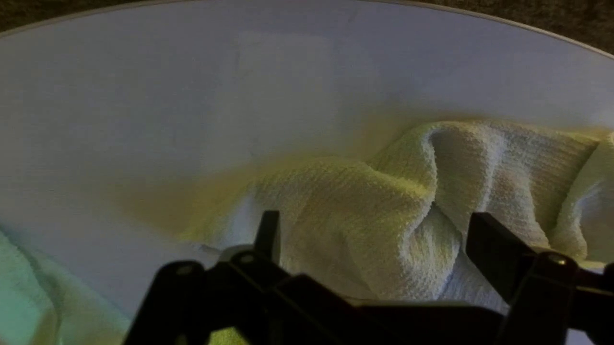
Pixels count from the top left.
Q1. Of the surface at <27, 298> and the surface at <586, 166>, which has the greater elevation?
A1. The surface at <586, 166>.

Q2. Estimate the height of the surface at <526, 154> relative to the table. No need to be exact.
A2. 0.03 meters.

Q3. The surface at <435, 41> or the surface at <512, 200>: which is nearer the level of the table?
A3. The surface at <435, 41>.

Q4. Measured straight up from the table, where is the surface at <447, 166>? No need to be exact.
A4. 0.03 meters.

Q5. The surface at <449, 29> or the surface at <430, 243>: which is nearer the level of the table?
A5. The surface at <449, 29>.

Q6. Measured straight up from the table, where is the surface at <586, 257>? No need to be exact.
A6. 0.05 meters.

